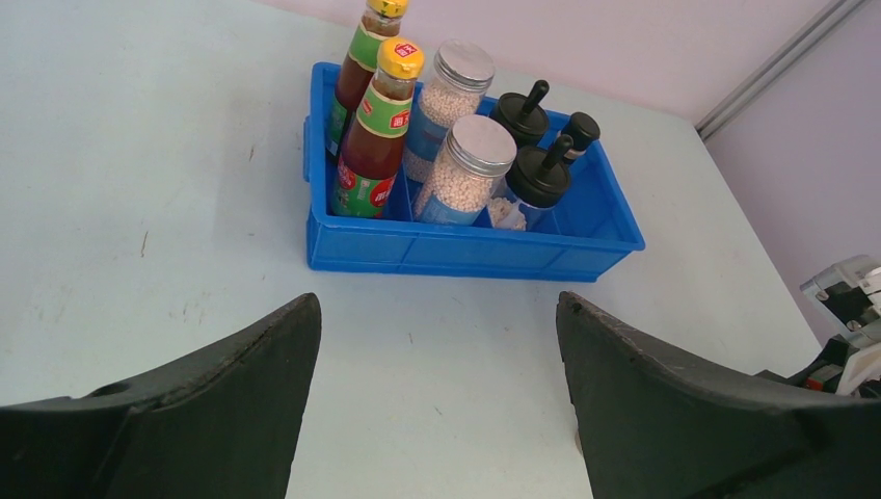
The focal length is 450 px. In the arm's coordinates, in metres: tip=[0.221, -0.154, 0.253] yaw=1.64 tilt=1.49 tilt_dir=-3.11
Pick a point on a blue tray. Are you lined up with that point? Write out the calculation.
Blue tray: at (588, 244)
Going straight down, the gripper lands at: (322, 447)
Offset right in the image ≈ 0.222 m
Offset up in the image ≈ 0.188 m
Image right, in the arm's axes = (cos(yaw), sin(yaw)) = (cos(1.64), sin(1.64)) = (-0.069, 0.998)
Image up, in the arm's axes = (-sin(yaw), cos(yaw)) = (-0.998, -0.069)
Move = offset right × image right + offset up × image up = 0.222 × (-0.069, 0.998) + 0.188 × (-0.998, -0.069) = (-0.203, 0.209) m
Target = tip + move = (0.221, -0.154) + (-0.203, 0.209) = (0.018, 0.055) m
Length of the move = √((-0.203)² + 0.209²) = 0.291 m
Lined up (within 0.02 m)? 0.291 ≥ 0.02, so no
